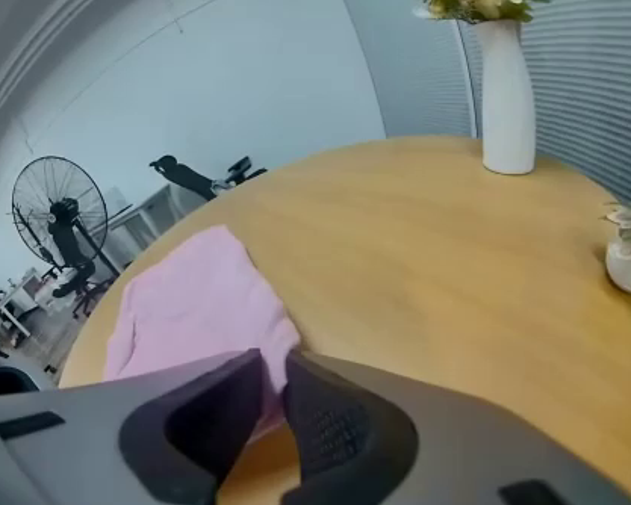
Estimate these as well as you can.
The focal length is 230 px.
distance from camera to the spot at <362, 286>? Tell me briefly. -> 0.24 m from the camera.
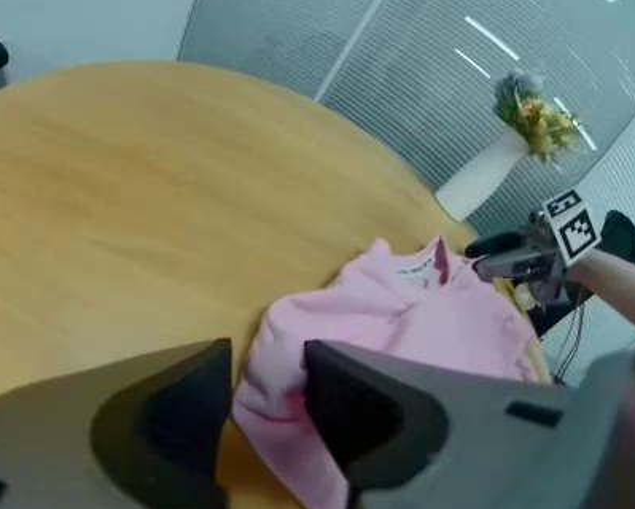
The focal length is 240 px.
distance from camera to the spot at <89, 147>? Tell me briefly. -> 0.11 m from the camera.
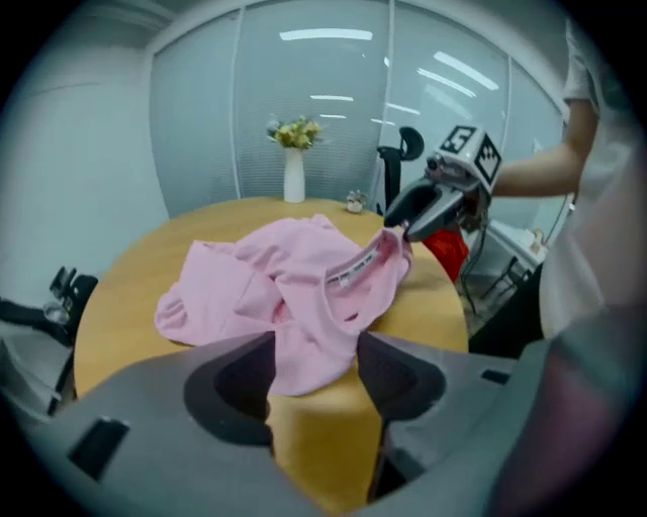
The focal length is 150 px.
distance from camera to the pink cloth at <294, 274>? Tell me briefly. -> 0.21 m from the camera.
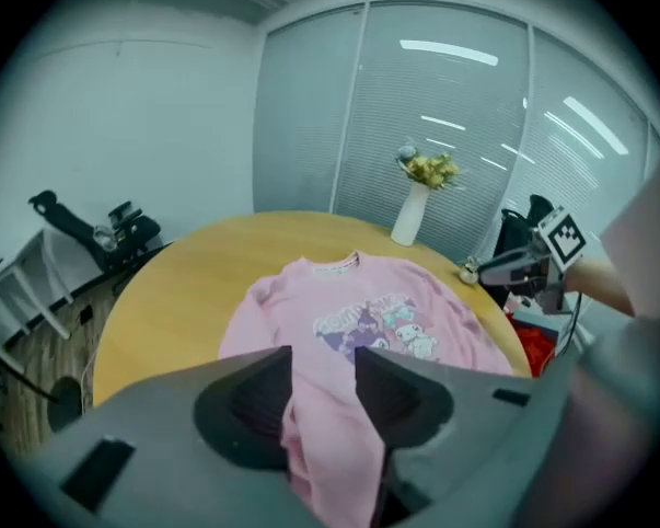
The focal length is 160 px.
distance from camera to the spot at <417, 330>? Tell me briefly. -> 0.27 m from the camera.
